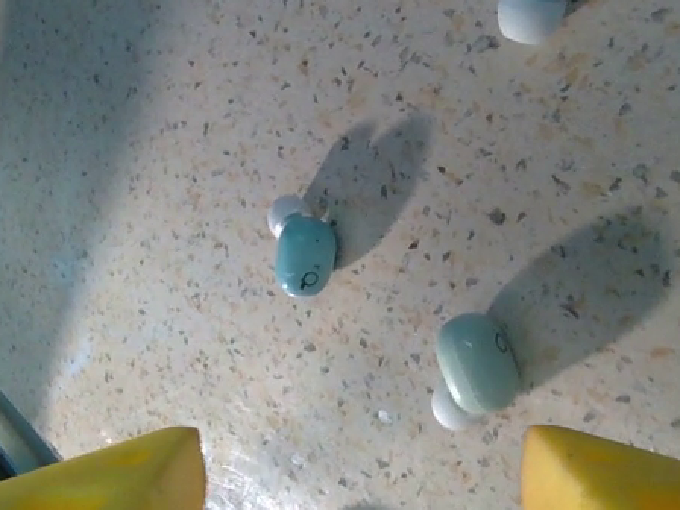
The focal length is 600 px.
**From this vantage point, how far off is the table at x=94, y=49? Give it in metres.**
It's 0.230m away.

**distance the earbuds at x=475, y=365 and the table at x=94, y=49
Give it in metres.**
About 0.194m.

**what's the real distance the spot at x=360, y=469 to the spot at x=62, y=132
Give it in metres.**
Looks like 0.192m.

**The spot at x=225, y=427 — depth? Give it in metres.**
0.205m, roughly.

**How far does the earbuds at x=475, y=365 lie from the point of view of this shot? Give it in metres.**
That's 0.120m.

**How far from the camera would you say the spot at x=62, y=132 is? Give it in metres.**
Its depth is about 0.257m.

